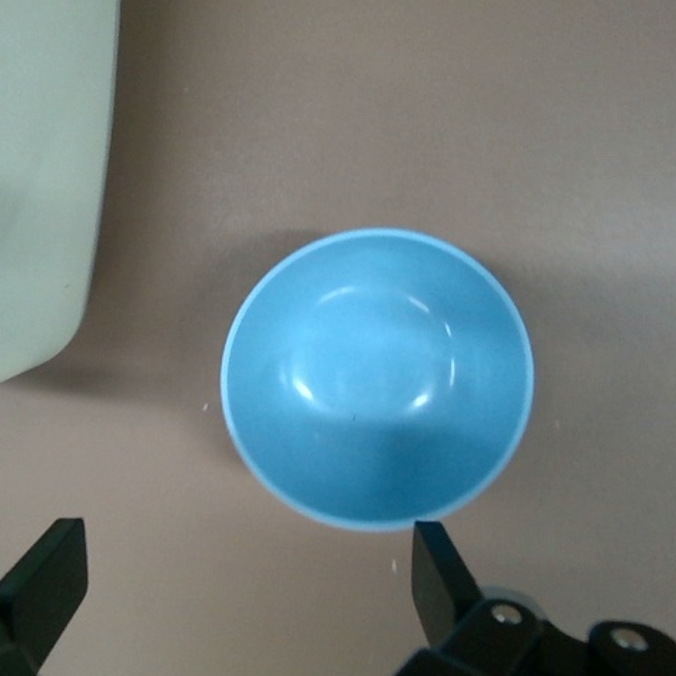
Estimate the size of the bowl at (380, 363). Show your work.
True span ≈ 13.6 cm
Opposite edges: (221, 379), (533, 379)
Apparent span = 533 − 221 = 312 px
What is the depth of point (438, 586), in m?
0.12
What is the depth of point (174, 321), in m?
0.29
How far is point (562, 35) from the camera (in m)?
0.26
